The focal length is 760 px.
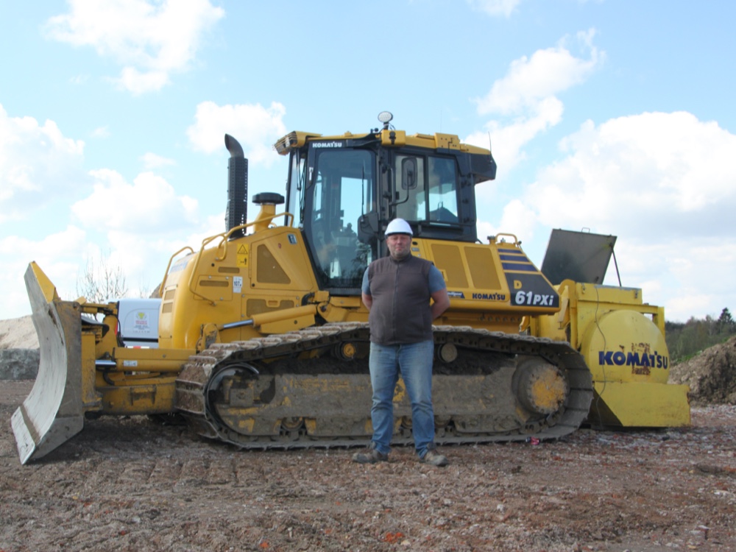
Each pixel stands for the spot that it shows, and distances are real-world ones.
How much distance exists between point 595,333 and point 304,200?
362 centimetres

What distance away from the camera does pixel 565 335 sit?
8859 millimetres

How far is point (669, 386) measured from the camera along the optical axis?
8406 millimetres

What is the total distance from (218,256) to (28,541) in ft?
13.6

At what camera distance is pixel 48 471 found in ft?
17.3

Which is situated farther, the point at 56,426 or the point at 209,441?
the point at 209,441

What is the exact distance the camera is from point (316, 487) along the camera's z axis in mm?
4895

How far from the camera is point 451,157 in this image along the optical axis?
8156 mm

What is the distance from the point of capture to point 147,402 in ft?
22.4

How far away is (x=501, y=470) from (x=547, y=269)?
4.50 m

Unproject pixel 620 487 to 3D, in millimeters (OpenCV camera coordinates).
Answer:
(1717, 1441, 5164)

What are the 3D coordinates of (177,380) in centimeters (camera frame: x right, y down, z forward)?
(-173, 95, 688)

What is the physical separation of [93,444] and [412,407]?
9.02ft

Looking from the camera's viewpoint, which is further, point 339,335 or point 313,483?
point 339,335

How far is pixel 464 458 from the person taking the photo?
6301 millimetres

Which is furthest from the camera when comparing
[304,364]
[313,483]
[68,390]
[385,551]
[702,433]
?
[702,433]

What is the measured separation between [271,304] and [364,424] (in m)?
1.54

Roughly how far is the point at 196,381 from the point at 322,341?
46.4 inches

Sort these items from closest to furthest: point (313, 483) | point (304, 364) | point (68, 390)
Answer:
point (313, 483), point (68, 390), point (304, 364)

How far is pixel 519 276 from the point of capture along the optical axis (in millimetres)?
8047

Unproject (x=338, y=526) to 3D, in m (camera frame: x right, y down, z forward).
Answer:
(-0.15, 1.27, 3.83)

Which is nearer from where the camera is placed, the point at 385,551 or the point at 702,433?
the point at 385,551

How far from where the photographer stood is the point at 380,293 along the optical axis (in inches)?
237
